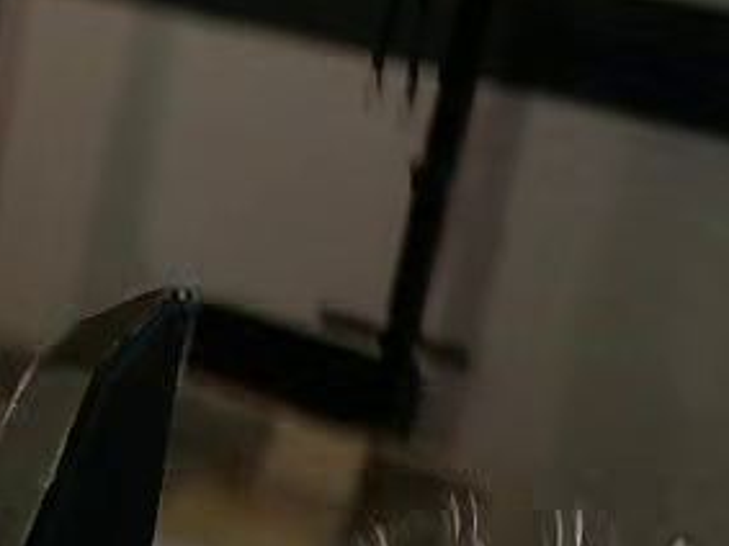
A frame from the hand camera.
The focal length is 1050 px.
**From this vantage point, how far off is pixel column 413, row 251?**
901 mm

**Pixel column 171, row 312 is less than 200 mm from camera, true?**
Yes

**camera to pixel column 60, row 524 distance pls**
75 mm

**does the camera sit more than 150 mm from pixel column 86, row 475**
No

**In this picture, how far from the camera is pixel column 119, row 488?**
88 mm

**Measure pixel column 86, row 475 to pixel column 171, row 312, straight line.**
22 mm

